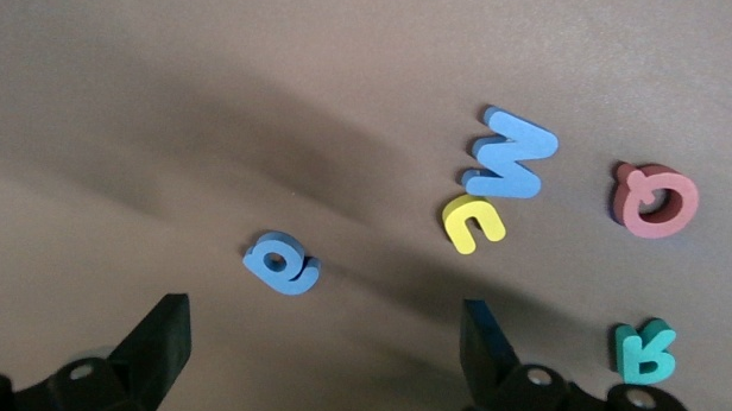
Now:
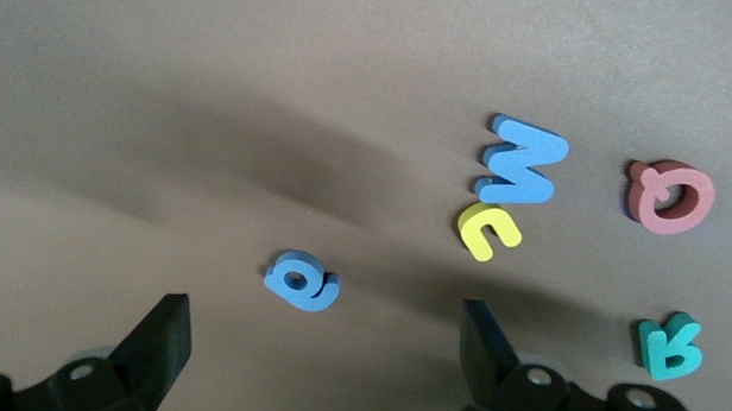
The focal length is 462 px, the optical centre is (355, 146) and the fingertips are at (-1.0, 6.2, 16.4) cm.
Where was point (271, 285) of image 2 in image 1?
[250, 265]
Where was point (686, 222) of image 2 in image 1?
[668, 227]
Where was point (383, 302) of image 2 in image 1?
[362, 290]
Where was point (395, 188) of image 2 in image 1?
[382, 175]
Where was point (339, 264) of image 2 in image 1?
[321, 249]
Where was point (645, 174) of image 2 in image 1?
[632, 176]
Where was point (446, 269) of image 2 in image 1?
[428, 260]
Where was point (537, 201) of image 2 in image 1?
[523, 196]
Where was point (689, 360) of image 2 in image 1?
[663, 366]
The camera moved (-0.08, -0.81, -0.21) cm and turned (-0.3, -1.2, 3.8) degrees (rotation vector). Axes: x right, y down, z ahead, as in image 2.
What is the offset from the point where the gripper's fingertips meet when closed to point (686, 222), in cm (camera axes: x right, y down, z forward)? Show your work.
Same point in image 1: (668, 227)
Lens distortion: small
Without the rotation = (668, 227) rotated by (0.3, 1.2, -3.8) degrees = (687, 204)
Disparity in y = 204 - 222 = -18 px
Pixels from centre = 204 - 146 = 58 px
Depth = (focal length * move down - pixels from centre * move ahead) / disparity = (462 * (-0.81) - 58 * (-0.21)) / (-18) = (-374.22 - (-12.18)) / (-18) = -362.04 / (-18) = 20.1 cm
Right of the camera: about 14.6 cm
Down from the camera: about 3.4 cm
Offset = (right, down, depth) - fingertips = (14.6, 3.4, 20.1) - (-1.0, 6.2, 16.4) = (15.6, -2.8, 3.7) cm
Between the fingers? no
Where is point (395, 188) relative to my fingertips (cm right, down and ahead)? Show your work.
Same point in image 1: (382, 175)
Lens distortion: small
Without the rotation = (382, 175) rotated by (0.3, 1.2, -3.8) degrees = (393, 170)
Disparity in y = 170 - 188 = -18 px
Pixels from centre = 170 - 146 = 24 px
Depth = (focal length * move down - pixels from centre * move ahead) / disparity = (462 * (-0.81) - 24 * (-0.21)) / (-18) = (-374.22 - (-5.04)) / (-18) = -369.18 / (-18) = 20.5 cm
Right of the camera = (x - centre x) * depth / focal length = (395 - 355) * 20.5 / 462 = 1.8 cm
Down from the camera = (y - centre y) * depth / focal length = (188 - 146) * 20.5 / 462 = 1.9 cm
Offset = (right, down, depth) - fingertips = (1.8, 1.9, 20.5) - (-1.0, 6.2, 16.4) = (2.8, -4.3, 4.1) cm
Between the fingers? no
